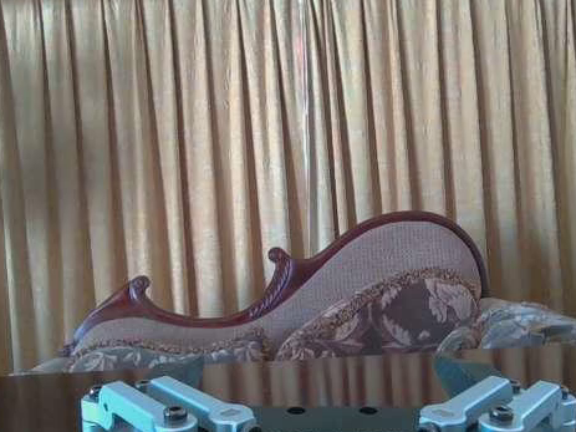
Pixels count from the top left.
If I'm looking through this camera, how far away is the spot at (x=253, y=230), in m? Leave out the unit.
2.47
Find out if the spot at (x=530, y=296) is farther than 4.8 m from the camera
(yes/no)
no
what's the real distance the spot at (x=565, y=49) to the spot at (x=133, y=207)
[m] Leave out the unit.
2.34
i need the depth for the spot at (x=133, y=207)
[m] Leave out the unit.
2.51
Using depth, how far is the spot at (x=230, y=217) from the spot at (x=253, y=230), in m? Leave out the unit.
0.13
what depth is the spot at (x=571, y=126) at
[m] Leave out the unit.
2.46
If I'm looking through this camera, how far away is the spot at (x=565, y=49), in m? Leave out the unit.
2.49
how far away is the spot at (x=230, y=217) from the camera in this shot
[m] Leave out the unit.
2.48
